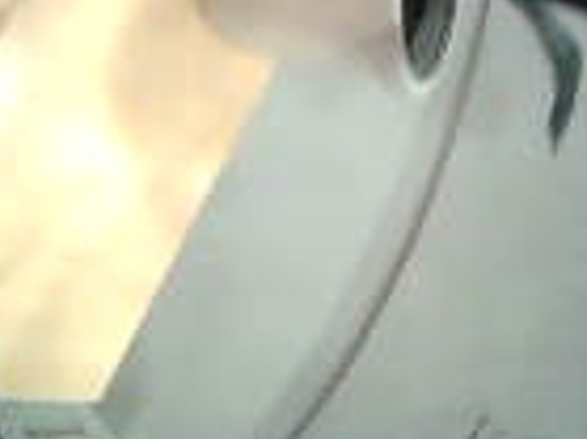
Operator: Estimate the camera's range to the spot at pixel x=263, y=2.
Options: 34.3 cm | 6.6 cm | 19.8 cm | 11.5 cm
Robot: 19.8 cm
Operator: The spot at pixel x=352, y=259 closer than 160 cm to the lens?
Options: No | Yes
Robot: Yes
Operator: What's the distance to the spot at pixel x=111, y=82 from the camera position?
Options: 15.8 cm | 54.0 cm | 35.8 cm | 23.8 cm
Robot: 23.8 cm
Operator: How far from the camera would you say the spot at pixel x=251, y=175 is?
Options: 61.1 cm | 89.9 cm | 28.2 cm | 41.5 cm
Robot: 89.9 cm
Operator: The spot at pixel x=57, y=6 and the spot at pixel x=525, y=280: which of them is farther from the lens?
Options: the spot at pixel x=525, y=280 | the spot at pixel x=57, y=6
Robot: the spot at pixel x=525, y=280
Operator: Report the depth value at the spot at pixel x=487, y=280.
Options: 119.2 cm | 224.5 cm | 63.2 cm
Robot: 63.2 cm
